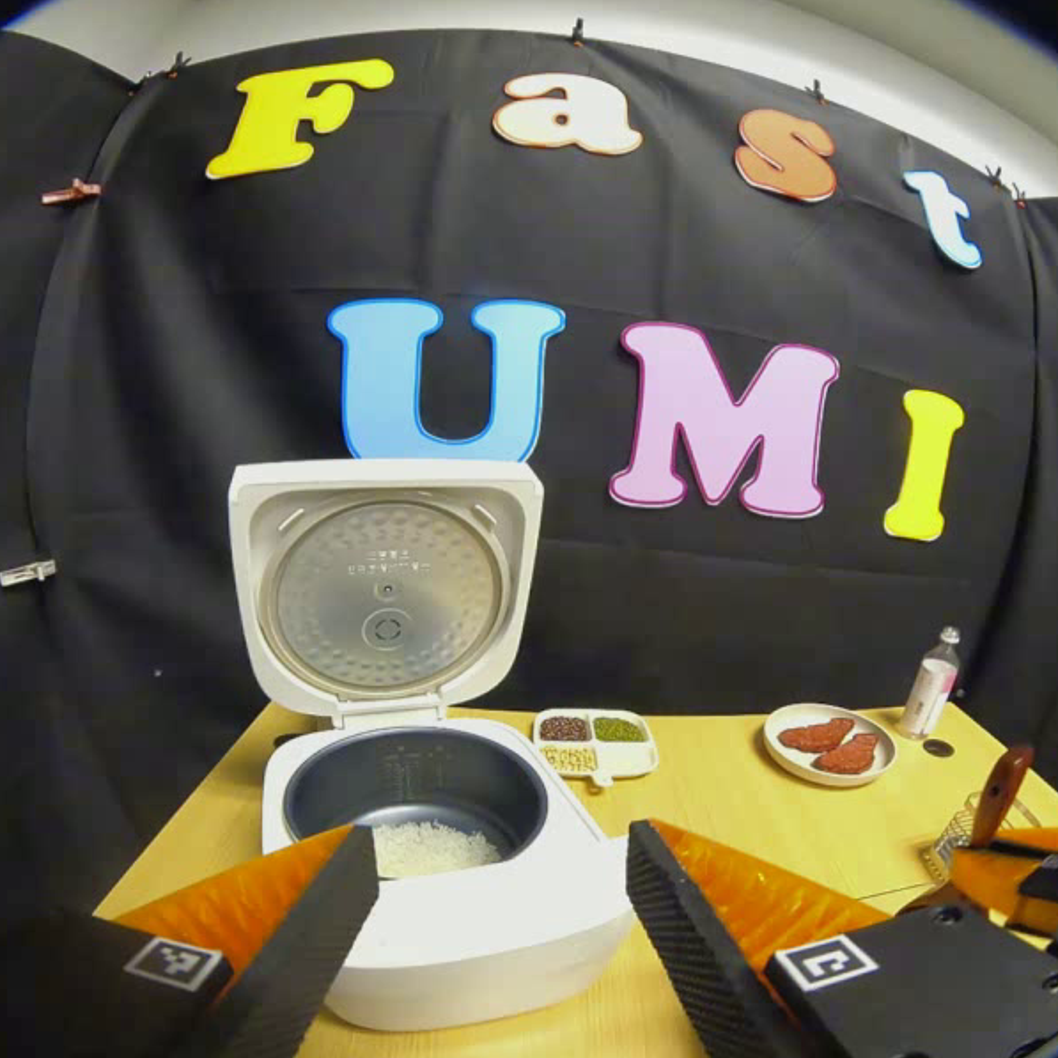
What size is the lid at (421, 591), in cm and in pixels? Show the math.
Physical size ≈ 24.0 cm
Edge pixels: (238, 591), (527, 591)
Size in pixels = 527 - 238 = 289 px
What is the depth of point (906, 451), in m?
0.72
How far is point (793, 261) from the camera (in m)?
0.66
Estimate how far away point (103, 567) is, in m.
0.76
